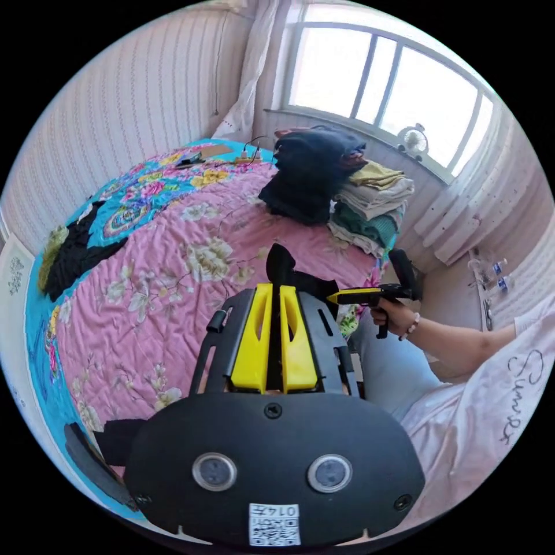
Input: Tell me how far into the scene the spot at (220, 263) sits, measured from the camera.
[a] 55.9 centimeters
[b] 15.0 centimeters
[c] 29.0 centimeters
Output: [a]
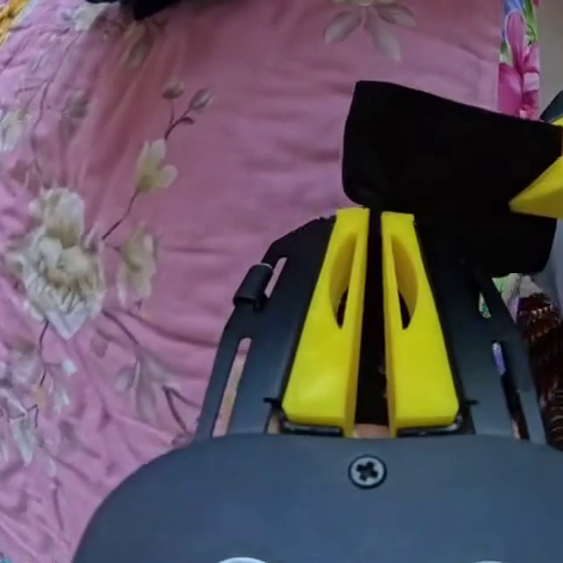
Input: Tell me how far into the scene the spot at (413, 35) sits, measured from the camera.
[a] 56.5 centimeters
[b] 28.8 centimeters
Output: [b]
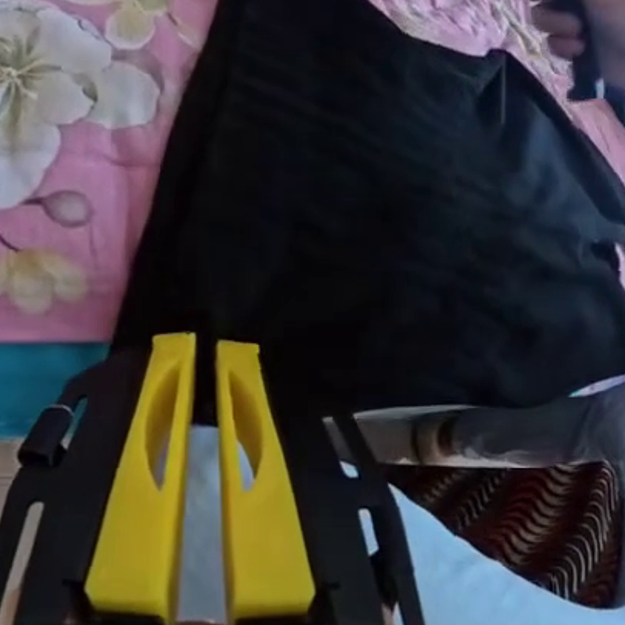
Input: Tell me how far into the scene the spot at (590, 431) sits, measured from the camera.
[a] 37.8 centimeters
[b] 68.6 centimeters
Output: [b]
